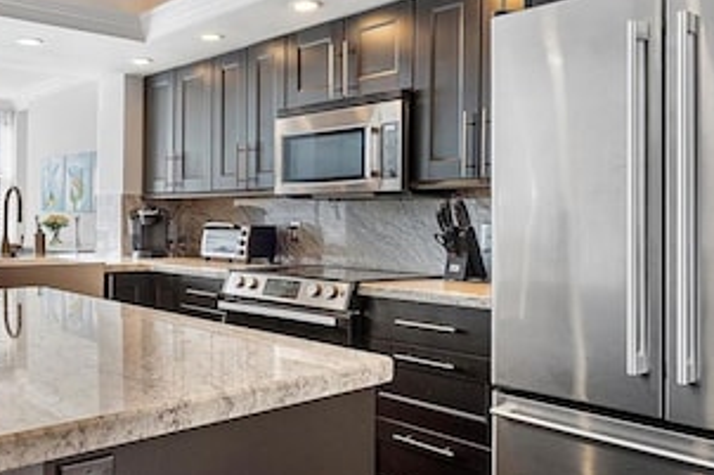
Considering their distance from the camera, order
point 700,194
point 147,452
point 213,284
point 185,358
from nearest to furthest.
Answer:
point 147,452
point 185,358
point 700,194
point 213,284

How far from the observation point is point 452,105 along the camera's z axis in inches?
128

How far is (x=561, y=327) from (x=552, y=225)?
28 centimetres

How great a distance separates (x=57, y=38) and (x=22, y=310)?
7.80ft

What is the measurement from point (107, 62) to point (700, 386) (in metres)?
3.74

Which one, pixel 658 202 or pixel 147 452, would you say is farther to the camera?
pixel 658 202

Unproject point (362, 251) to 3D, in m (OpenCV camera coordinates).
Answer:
(0.01, 0.07, 4.11)

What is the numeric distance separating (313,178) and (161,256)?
1.60 meters

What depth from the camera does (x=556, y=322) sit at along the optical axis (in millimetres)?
2279

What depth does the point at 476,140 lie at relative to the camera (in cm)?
316

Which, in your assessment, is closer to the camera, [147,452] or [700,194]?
[147,452]

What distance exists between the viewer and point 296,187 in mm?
3837

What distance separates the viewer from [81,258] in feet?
15.1

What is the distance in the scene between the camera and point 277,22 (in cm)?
377

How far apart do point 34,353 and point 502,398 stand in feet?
4.74

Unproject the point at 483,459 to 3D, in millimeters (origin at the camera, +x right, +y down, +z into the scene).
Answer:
(398, 731, 2700)

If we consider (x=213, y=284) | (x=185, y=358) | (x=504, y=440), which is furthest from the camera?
(x=213, y=284)

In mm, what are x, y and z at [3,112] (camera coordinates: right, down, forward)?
(-3428, -1217, 7102)

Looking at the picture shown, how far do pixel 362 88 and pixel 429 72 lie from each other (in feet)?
1.27

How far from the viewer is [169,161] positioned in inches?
188

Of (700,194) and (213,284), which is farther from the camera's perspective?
(213,284)

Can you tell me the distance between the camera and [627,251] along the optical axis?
6.97 ft

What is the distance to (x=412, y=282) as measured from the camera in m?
3.26
